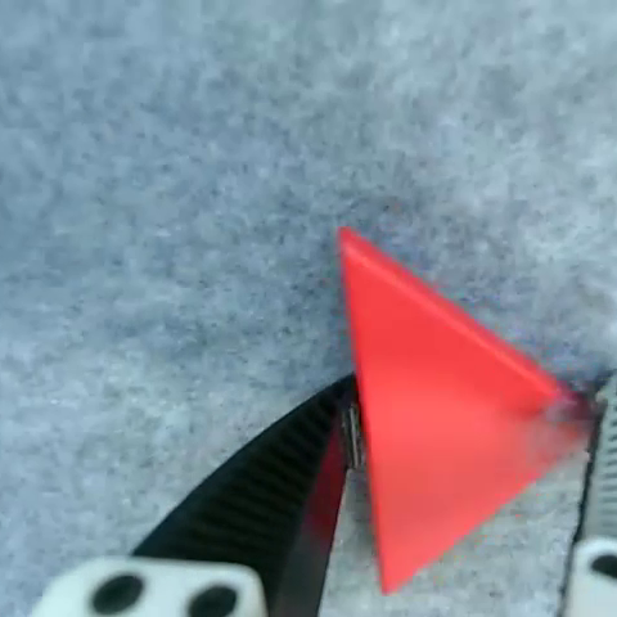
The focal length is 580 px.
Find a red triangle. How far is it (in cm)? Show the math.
Pixel: (456, 405)
Edges: (361, 410), (561, 386)
Span in the image = √((561 - 361)² + (410 - 386)²) = 201 px
Physical span ≈ 3.9 cm
Depth = focal length × physical span / span in the image = 580 × 3.9 / 201 = 11.3 cm
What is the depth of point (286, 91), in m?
0.083
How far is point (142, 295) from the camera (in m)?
0.101
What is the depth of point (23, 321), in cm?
10.4
